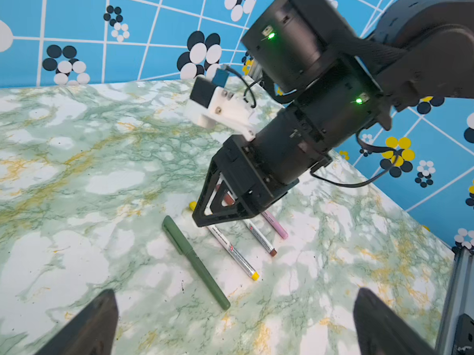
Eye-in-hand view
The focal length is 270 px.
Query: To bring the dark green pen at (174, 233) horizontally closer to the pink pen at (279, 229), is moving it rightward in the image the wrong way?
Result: No
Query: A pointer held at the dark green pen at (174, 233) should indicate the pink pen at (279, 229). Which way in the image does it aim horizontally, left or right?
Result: Right
